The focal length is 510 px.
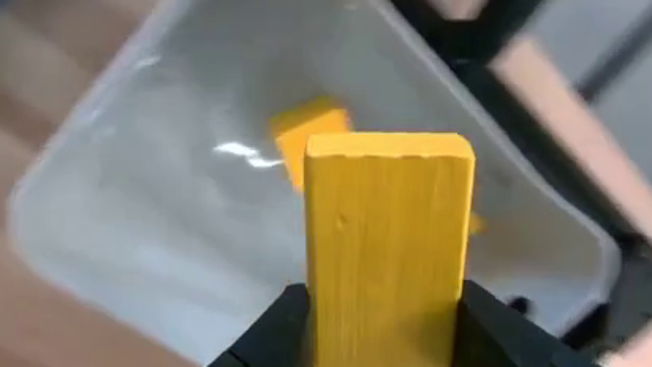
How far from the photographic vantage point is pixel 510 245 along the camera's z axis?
258 millimetres

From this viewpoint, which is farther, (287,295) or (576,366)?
(287,295)

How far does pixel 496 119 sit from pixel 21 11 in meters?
0.208

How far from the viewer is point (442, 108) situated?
0.246 m

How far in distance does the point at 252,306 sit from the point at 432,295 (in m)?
0.173

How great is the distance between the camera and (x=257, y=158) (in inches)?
9.74

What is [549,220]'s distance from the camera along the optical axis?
225 millimetres

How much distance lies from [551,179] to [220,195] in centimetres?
16.6

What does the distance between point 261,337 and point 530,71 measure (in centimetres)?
22.0

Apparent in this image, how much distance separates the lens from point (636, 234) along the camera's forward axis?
0.283 m

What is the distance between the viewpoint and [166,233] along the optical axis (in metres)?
0.248

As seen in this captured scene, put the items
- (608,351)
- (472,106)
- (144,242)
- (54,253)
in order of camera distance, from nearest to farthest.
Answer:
(54,253) → (472,106) → (144,242) → (608,351)

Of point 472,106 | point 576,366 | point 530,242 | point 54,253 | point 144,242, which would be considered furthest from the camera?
point 530,242

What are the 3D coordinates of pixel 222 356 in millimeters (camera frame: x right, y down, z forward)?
(-15, 25, 72)

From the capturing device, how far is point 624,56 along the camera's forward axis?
1.183 meters

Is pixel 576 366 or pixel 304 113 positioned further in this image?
pixel 304 113

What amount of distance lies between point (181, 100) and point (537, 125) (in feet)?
0.544

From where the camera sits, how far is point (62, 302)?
258 mm

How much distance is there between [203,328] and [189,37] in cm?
12.2

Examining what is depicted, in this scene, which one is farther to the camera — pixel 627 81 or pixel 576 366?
pixel 627 81

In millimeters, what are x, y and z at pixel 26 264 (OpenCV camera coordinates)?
(-147, 40, 247)

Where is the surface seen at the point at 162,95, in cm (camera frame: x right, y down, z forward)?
(-7.2, -3.8, 22.9)

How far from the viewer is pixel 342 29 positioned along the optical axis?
232 mm
